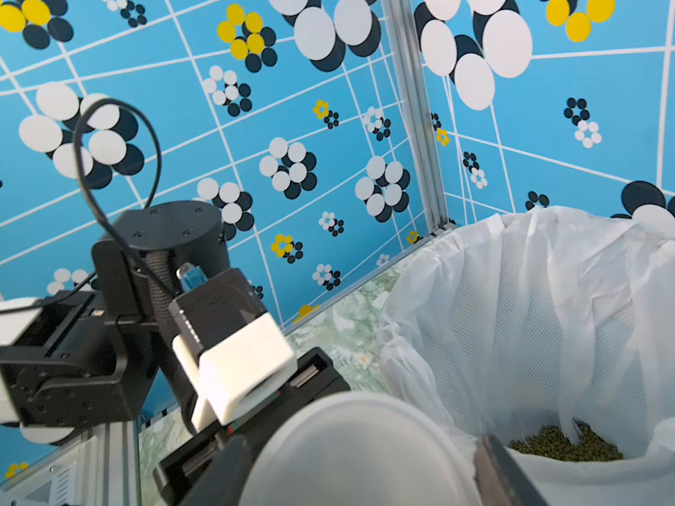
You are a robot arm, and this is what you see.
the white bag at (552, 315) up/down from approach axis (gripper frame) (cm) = 15.6 down
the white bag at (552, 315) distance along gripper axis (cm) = 26.2
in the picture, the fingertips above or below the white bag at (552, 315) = below
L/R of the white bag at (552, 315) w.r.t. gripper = right
